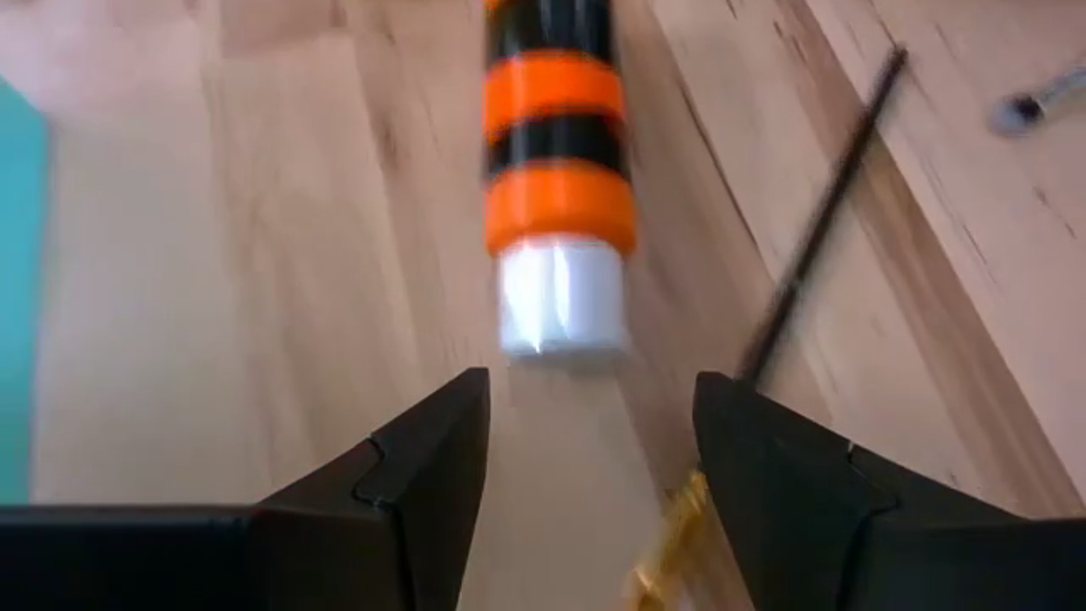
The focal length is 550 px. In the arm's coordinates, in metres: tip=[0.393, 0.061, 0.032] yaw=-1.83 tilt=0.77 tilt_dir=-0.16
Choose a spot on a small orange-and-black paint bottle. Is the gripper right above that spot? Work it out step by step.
Small orange-and-black paint bottle: at (559, 100)
Where the gripper would land: (599, 425)
Gap right in the picture: about -0.005 m
Gap up in the picture: about 0.059 m
Picture right, in the arm's axes = (cos(yaw), sin(yaw)) = (cos(-1.83), sin(-1.83)) = (-0.256, -0.967)
Picture up, in the arm's axes = (-sin(yaw), cos(yaw)) = (0.967, -0.256)
Move = gap right * picture right + gap up * picture up = -0.005 * (-0.256, -0.967) + 0.059 * (0.967, -0.256) = (0.058, -0.010) m
Target = tip + move = (0.393, 0.061) + (0.058, -0.010) = (0.451, 0.051) m
Distance to move = sqrt(0.058^2 + (-0.010)^2) = 0.059 m
Lined up (within 0.02 m)? 0.059 >= 0.02, so no
